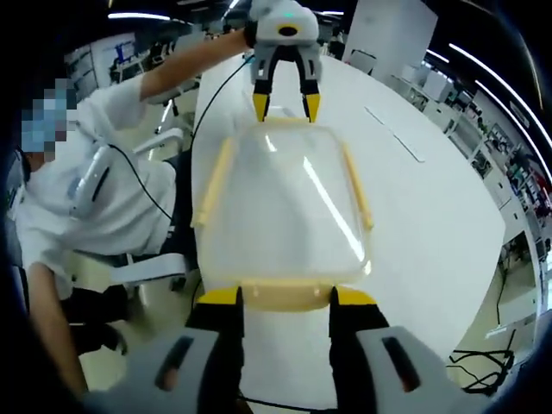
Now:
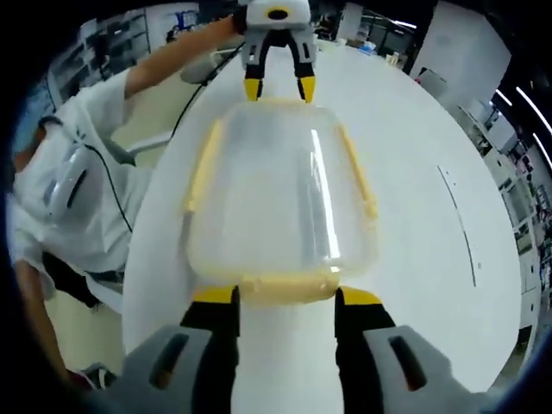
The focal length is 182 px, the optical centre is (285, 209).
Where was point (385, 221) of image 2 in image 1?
[335, 129]
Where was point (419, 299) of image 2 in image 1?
[373, 159]
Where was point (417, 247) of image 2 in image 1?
[359, 138]
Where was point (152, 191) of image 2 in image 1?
[199, 137]
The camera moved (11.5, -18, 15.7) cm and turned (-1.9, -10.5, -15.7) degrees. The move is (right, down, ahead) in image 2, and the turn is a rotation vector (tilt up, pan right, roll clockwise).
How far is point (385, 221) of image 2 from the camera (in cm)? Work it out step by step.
Match in image 1: (335, 129)
Lens distortion: too large to triangulate
Depth ≈ 22.1 cm
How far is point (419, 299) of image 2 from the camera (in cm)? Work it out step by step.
Match in image 1: (373, 159)
Lens distortion: too large to triangulate
Depth ≈ 17.0 cm
